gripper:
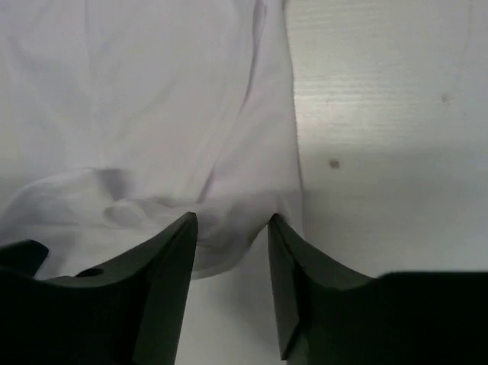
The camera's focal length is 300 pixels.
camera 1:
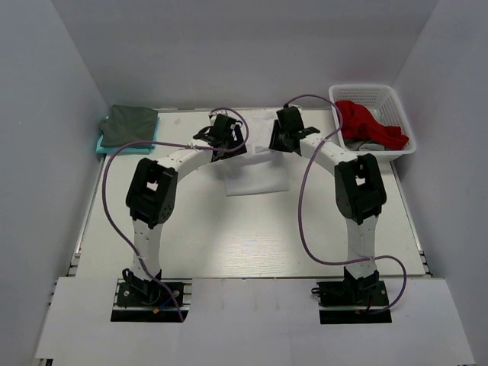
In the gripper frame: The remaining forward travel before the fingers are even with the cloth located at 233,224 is 1.0 inches.
